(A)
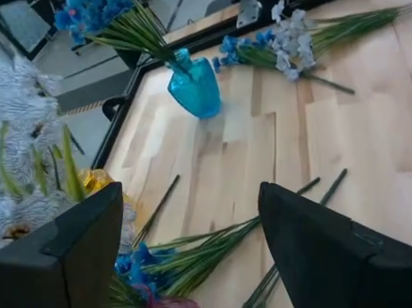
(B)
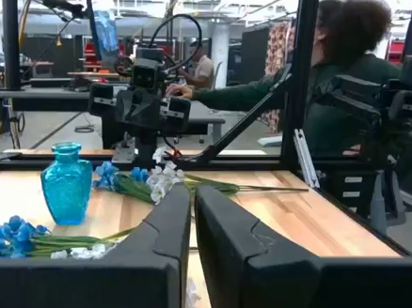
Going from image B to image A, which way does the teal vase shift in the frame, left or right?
right

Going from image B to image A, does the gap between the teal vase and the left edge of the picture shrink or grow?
grow

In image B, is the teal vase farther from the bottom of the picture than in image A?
no

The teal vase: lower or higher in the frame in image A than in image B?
higher

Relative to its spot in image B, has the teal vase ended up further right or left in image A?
right

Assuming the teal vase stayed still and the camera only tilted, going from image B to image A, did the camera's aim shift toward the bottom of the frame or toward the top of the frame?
toward the bottom of the frame

